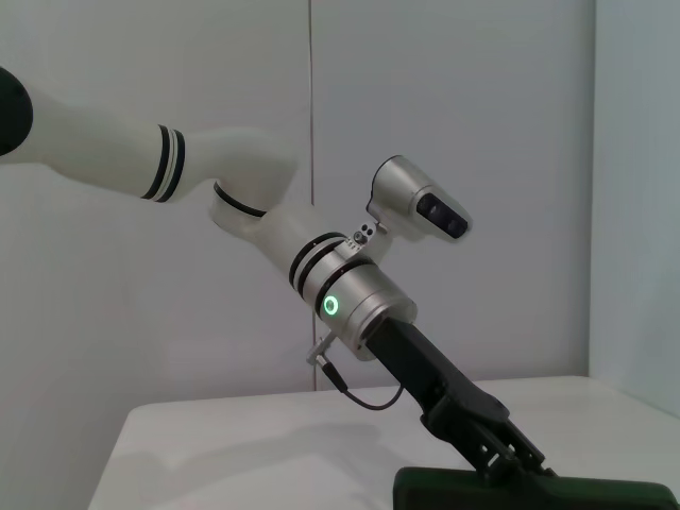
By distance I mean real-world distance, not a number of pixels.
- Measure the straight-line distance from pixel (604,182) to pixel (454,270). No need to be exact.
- About 223 millimeters.
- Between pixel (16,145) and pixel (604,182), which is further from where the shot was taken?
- Pixel (604,182) sits farther back.
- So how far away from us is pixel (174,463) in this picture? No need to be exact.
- 621 millimeters or so.
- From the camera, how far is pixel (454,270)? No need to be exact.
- It's roughly 849 millimeters from the lens.
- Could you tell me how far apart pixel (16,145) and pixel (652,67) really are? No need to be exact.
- Around 670 millimeters, point to point.
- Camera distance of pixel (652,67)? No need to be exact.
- 746 millimeters from the camera.
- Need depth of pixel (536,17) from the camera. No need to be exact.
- About 820 millimeters from the camera.
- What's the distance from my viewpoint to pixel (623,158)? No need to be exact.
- About 801 millimeters from the camera.
